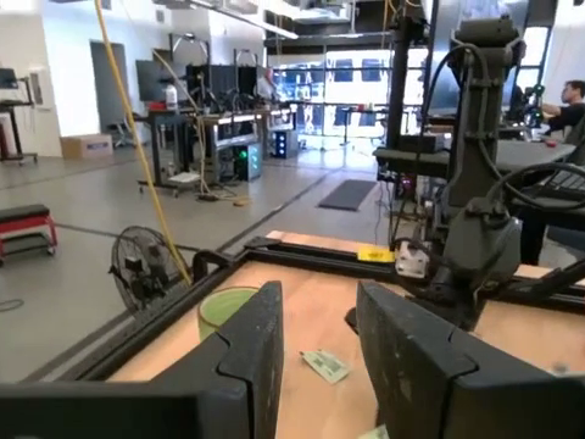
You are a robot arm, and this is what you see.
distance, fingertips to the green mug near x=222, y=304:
348 millimeters.
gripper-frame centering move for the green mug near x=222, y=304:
77 millimeters to the left, 180 millimeters down.
